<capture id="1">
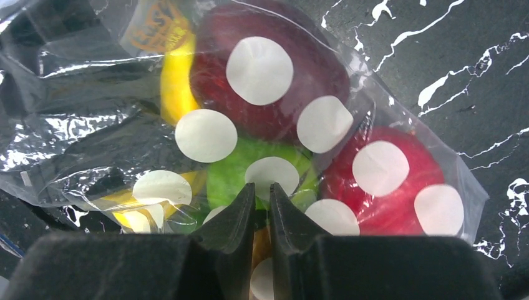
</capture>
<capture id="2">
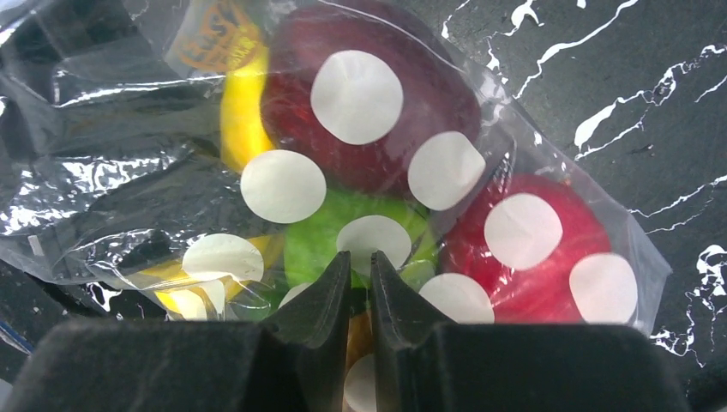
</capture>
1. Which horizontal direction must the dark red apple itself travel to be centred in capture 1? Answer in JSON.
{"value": "left"}
